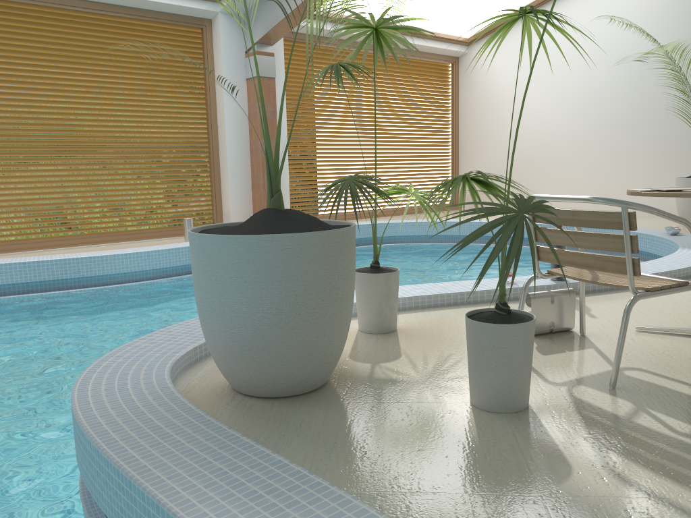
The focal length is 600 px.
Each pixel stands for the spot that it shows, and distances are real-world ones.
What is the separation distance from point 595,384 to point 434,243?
662 cm

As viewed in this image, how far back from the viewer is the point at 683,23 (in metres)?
8.64

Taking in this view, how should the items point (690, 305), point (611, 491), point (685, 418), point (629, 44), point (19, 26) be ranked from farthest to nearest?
1. point (629, 44)
2. point (19, 26)
3. point (690, 305)
4. point (685, 418)
5. point (611, 491)

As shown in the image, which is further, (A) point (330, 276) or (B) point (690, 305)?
(B) point (690, 305)

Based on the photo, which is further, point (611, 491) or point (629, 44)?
point (629, 44)

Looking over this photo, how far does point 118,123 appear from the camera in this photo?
26.2ft

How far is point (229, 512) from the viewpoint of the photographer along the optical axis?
1.39m

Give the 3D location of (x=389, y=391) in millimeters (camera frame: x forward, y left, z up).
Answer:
(2332, -170, -517)

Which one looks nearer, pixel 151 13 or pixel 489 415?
pixel 489 415

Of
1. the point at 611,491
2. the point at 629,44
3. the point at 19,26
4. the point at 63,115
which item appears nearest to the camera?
the point at 611,491

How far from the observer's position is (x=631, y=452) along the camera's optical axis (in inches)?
70.3

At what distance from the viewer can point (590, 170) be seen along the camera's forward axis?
32.7 ft

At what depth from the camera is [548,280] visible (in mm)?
4085

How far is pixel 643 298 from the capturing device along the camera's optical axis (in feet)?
7.60

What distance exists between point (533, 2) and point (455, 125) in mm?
2613

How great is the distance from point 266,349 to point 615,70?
922cm

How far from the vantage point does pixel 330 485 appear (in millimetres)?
1491

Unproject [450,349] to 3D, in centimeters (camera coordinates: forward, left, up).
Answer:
(285, -50, -43)

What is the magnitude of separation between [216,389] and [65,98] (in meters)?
6.46

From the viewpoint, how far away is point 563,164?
10326 mm

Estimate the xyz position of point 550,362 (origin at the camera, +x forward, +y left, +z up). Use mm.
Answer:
(2625, -898, -454)

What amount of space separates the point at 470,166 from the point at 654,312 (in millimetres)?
8706

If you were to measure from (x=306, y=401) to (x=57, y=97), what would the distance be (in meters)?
6.75
